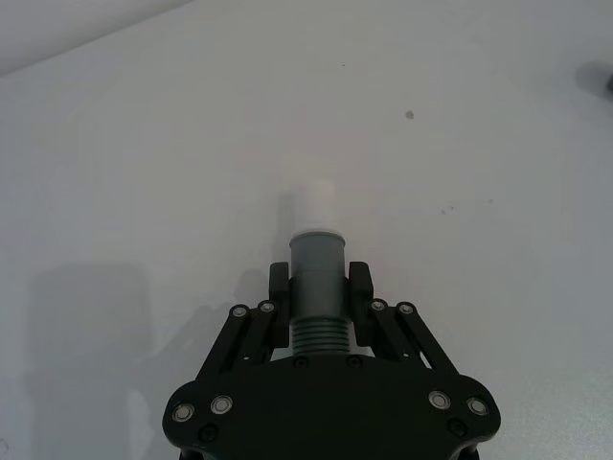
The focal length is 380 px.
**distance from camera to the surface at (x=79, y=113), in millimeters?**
258 mm

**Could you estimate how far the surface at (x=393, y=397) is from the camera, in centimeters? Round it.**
10 cm

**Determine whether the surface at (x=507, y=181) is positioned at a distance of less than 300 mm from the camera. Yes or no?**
yes

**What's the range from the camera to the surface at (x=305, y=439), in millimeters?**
88 mm

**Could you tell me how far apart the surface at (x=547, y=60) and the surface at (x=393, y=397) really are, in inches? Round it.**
10 in

